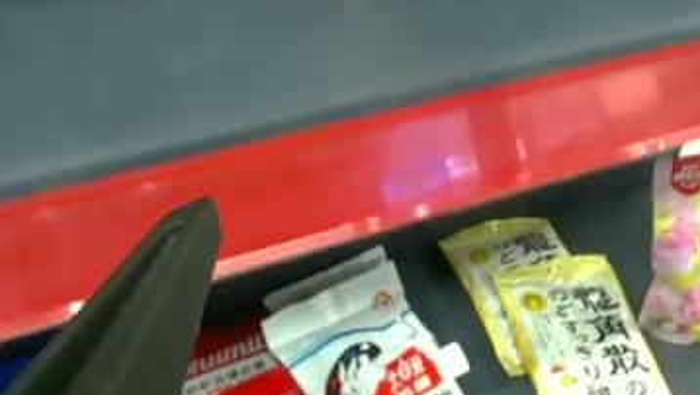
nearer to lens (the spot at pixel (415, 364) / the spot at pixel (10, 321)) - The spot at pixel (10, 321)
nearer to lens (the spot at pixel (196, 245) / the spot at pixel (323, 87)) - The spot at pixel (196, 245)
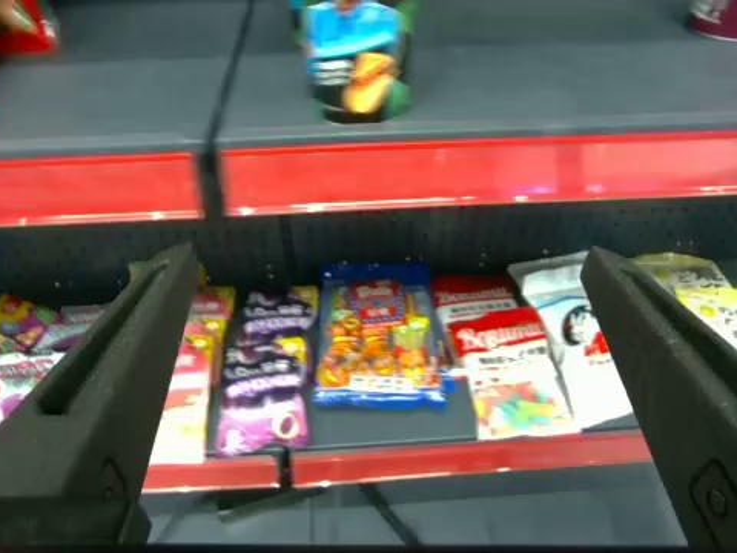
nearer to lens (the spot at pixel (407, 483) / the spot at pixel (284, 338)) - The spot at pixel (284, 338)
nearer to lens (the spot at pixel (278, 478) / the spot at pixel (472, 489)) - The spot at pixel (278, 478)
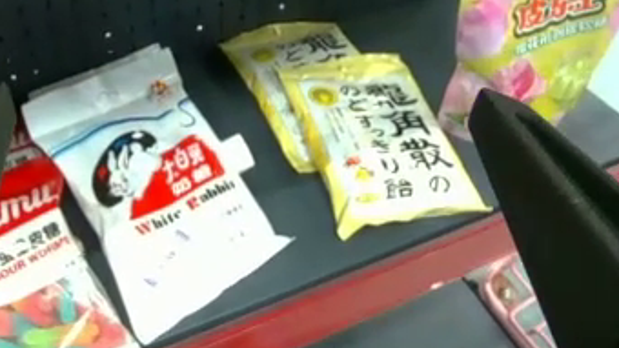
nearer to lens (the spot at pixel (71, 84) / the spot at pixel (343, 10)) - The spot at pixel (71, 84)
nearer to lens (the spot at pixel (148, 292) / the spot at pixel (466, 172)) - The spot at pixel (148, 292)
